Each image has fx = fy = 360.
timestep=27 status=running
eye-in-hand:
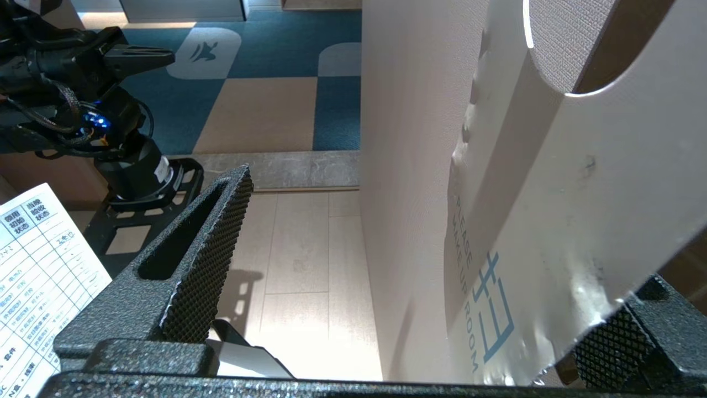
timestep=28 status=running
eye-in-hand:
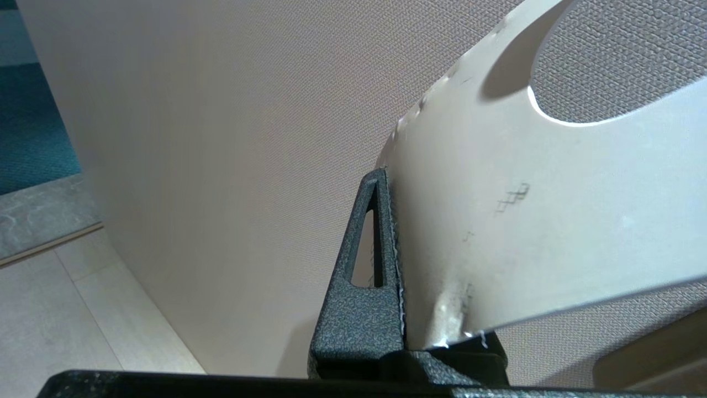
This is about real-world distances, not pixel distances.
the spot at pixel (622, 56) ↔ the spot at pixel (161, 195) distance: 0.52 m
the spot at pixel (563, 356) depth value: 0.16 m
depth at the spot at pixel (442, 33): 0.14 m
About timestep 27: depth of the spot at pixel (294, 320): 1.07 m
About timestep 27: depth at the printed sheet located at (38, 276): 0.29 m
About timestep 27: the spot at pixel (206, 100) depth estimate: 2.02 m
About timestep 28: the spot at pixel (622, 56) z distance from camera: 0.10 m
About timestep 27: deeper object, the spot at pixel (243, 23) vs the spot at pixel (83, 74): the spot at pixel (243, 23)
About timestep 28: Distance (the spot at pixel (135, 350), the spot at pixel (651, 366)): 1.04 m
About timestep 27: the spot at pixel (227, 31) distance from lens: 2.76 m
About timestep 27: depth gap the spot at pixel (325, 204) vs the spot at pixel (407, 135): 0.96 m
